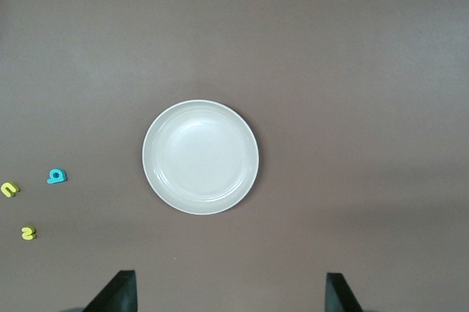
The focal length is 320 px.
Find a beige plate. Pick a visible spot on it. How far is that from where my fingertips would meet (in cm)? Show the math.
Where the fingertips would meet: at (234, 279), depth ≈ 16.4 cm
Beige plate: at (201, 158), depth ≈ 56.5 cm
Forward = object depth − fingertip depth = 56.5 − 16.4 = 40.1 cm
Right of the fingertips ≈ -8.4 cm
Down from the fingertips ≈ -6.7 cm
Straight-line distance = √(forward² + right² + down²) = √(40.1² + (-8.4)² + (-6.7)²) = 41.5 cm
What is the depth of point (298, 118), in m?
0.554
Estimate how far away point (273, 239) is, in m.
0.593
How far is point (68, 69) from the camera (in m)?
0.552
